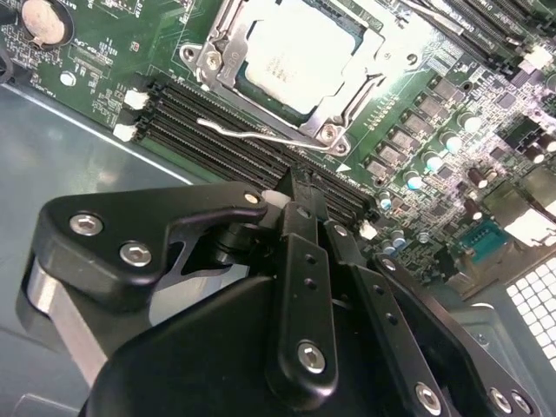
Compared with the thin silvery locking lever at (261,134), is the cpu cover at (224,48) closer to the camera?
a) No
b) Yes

b) Yes

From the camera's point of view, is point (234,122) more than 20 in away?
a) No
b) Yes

a) No

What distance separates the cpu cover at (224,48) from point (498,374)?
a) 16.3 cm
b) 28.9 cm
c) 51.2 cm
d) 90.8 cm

a) 16.3 cm

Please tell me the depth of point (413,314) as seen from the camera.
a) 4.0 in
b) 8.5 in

a) 4.0 in

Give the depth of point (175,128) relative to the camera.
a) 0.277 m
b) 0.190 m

b) 0.190 m

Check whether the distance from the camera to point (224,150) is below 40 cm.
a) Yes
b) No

a) Yes

